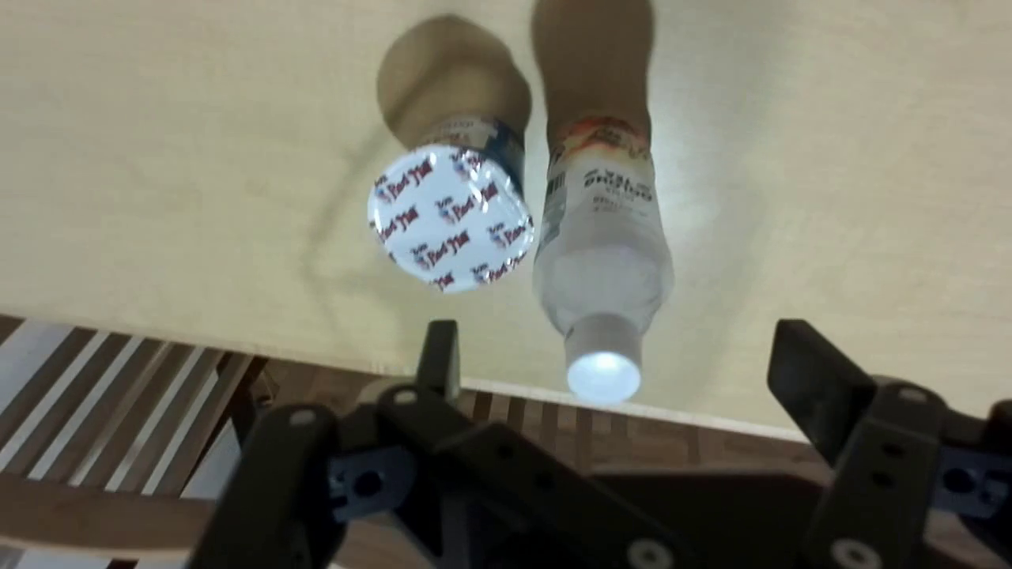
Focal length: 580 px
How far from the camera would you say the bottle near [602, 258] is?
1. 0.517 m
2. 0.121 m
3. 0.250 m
3.
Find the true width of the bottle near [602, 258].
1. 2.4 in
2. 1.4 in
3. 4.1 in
1.
